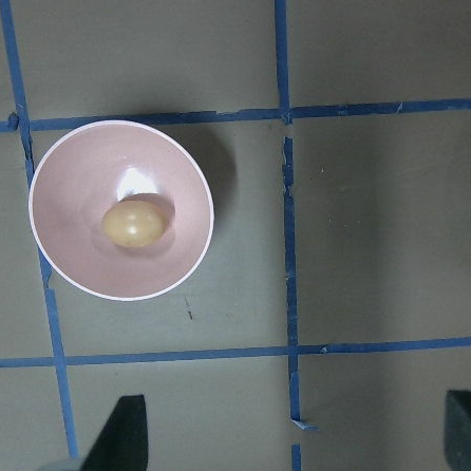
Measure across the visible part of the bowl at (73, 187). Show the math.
True span ≈ 14.9 cm
Edge pixels: (121, 120), (121, 300)
Apparent span = 300 - 120 = 180 px
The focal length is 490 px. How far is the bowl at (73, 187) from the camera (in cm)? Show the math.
Depth = focal length · true span / apparent span = 490 · 14.9 / 180 = 40.6 cm
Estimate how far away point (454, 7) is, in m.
0.425
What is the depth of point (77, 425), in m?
0.520
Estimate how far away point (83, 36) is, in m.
0.428
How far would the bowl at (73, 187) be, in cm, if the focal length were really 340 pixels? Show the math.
Depth = focal length · true span / apparent span = 340 · 14.9 / 180 = 28.1 cm
